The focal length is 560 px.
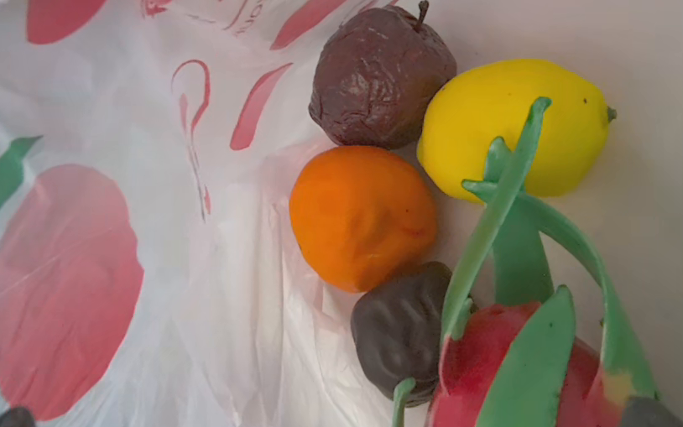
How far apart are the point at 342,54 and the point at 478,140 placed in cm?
7.5

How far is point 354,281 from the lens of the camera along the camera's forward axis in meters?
0.255

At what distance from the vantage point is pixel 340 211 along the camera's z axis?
245mm

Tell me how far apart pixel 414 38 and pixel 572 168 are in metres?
0.083

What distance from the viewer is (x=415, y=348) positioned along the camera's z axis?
0.228 metres

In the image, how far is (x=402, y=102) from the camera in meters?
0.250

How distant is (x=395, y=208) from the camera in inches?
9.76

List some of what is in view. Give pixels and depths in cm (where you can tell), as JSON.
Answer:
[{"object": "pink dragon fruit", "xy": [519, 398]}, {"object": "yellow lemon", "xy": [511, 127], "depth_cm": 21.0}, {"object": "orange", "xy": [362, 215], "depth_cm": 24.5}]

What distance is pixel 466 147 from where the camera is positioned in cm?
22.2

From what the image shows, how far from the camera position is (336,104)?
25.7 cm

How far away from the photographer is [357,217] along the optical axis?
244 millimetres

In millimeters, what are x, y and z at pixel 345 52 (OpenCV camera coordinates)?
(2, -70, 252)

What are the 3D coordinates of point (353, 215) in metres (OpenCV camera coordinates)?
(0.005, -0.001, 0.244)
